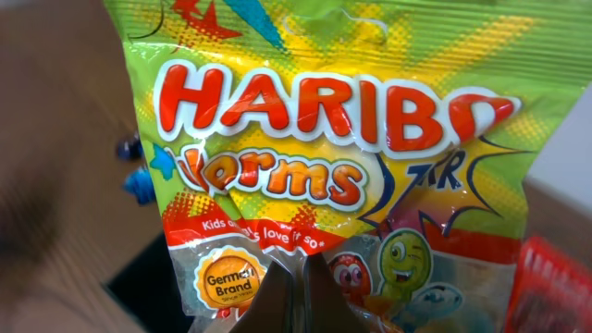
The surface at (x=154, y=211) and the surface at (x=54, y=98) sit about 29.0cm from each other.
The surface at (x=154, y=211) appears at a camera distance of 39.4cm.
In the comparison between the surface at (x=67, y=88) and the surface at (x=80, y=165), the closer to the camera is the surface at (x=80, y=165).
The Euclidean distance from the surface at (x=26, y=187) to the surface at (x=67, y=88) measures 19.7cm.
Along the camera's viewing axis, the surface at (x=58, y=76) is 52.3cm out.
